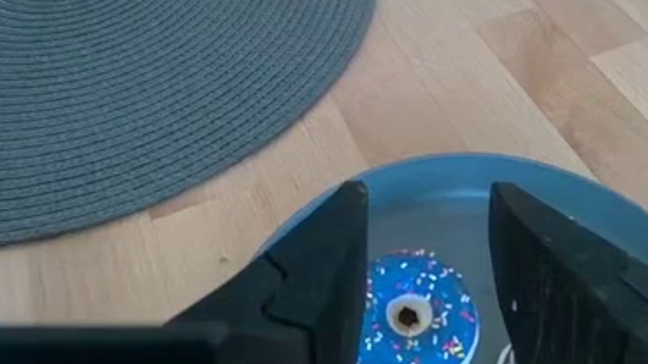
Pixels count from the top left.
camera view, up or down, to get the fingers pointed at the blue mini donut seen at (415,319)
down
